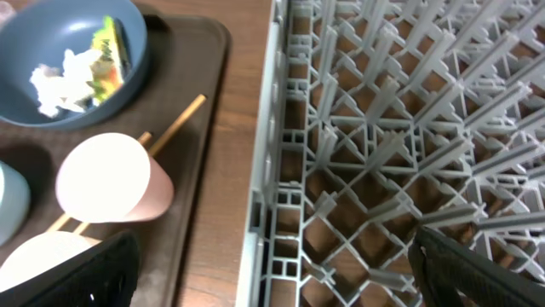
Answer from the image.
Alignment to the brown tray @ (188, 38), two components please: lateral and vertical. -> left: 115 mm and up: 56 mm
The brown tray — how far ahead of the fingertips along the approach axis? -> 340 mm
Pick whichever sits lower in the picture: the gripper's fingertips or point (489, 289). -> point (489, 289)
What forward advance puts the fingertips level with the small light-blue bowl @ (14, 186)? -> 177 mm
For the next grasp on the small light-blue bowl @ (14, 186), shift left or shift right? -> left
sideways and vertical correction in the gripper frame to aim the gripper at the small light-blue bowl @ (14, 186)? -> left: 274 mm and down: 83 mm
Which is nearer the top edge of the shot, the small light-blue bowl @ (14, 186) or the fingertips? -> the small light-blue bowl @ (14, 186)
